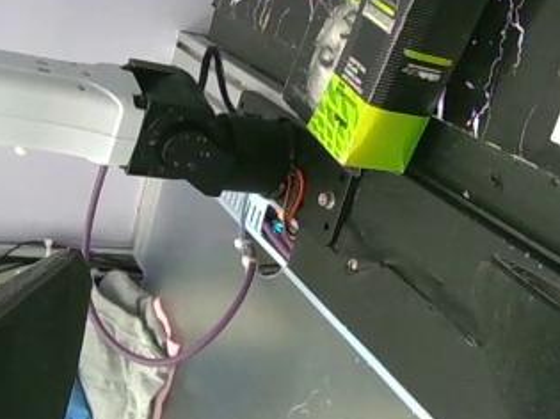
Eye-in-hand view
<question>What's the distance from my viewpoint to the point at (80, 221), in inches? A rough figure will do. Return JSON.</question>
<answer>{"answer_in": 33}</answer>
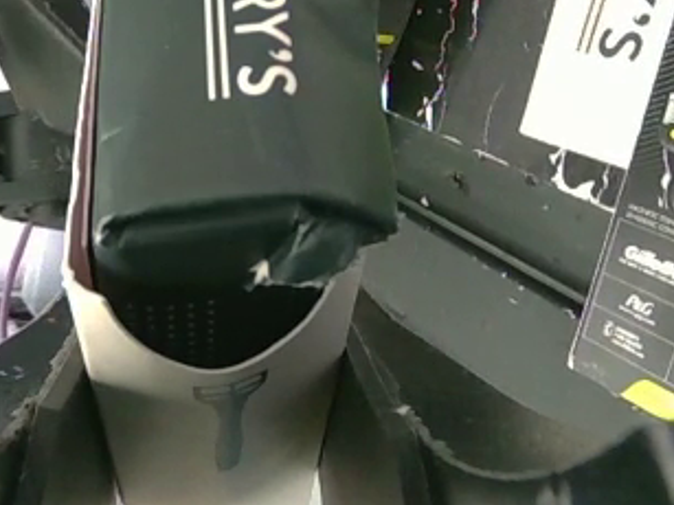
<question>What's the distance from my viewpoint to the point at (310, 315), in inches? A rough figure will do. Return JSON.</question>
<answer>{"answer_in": 4}</answer>
